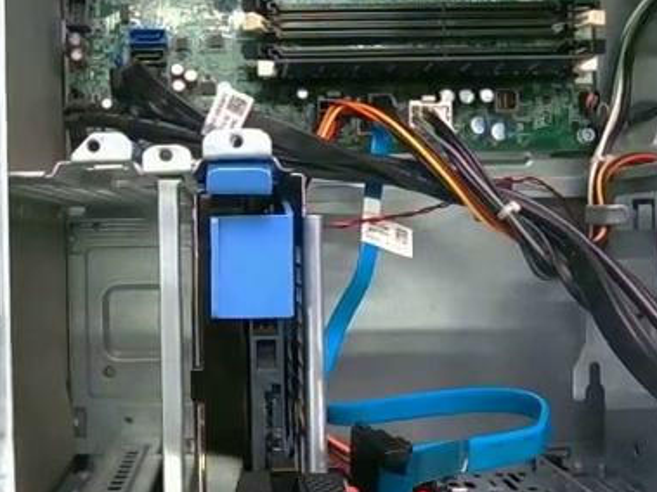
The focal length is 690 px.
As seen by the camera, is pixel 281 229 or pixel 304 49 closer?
pixel 281 229

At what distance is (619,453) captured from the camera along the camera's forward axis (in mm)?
331

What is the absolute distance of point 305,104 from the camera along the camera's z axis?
0.315 m

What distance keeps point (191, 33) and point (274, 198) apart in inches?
6.23

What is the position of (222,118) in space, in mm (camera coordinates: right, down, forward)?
(-38, -46, 245)

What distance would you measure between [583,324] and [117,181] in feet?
0.648

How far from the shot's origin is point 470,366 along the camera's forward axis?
348 mm

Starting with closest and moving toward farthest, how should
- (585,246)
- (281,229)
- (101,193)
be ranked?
(281,229), (101,193), (585,246)

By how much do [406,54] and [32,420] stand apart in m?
0.217

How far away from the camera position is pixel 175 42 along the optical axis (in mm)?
310

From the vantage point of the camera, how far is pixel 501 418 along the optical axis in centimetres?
35.0

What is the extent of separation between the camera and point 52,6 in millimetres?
284

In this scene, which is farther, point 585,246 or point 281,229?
point 585,246

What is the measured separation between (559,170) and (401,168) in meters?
0.107

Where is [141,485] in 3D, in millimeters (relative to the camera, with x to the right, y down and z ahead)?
(-72, 93, 258)

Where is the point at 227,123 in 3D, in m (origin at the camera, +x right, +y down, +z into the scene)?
(-0.037, -0.044, 0.246)

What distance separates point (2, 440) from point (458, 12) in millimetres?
262

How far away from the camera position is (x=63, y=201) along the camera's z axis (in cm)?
27.4

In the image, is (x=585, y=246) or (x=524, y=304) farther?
(x=524, y=304)

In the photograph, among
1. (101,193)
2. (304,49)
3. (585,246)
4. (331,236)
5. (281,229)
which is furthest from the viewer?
(331,236)

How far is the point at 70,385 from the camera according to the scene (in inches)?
12.16

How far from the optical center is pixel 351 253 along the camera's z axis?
333 mm

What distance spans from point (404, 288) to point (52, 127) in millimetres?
181
